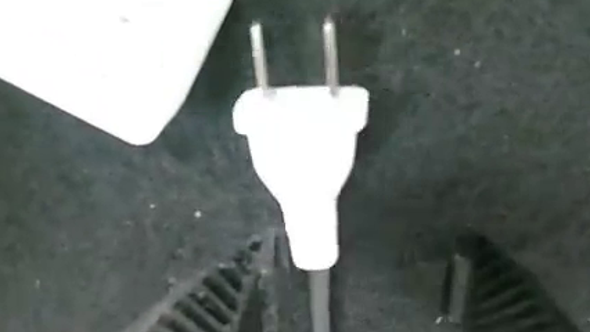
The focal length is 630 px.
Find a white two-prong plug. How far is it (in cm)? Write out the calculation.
Pixel: (302, 129)
Edges: (234, 127), (355, 152)
Size in the image = √((355 − 234)² + (152 − 127)²) = 124 px
Real size ≈ 2.3 cm
Depth = focal length × real size ÷ size in the image = 630 × 2.3 ÷ 124 = 11.7 cm
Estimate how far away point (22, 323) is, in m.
0.157
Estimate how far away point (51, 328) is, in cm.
15.7
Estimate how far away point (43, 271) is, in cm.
14.9
